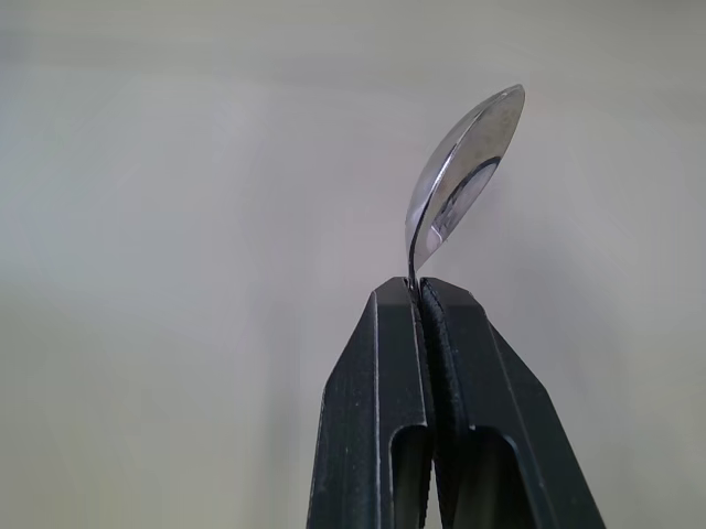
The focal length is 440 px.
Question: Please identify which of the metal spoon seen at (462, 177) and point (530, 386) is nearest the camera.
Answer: Point (530, 386).

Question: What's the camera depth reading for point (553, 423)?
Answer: 0.060 meters.

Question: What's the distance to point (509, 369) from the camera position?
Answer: 0.065 meters.

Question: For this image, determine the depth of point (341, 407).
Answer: 0.062 meters.

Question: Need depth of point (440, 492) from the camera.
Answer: 0.066 meters.

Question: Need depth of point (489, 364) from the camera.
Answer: 0.065 meters.

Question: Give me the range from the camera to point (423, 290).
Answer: 0.087 meters.

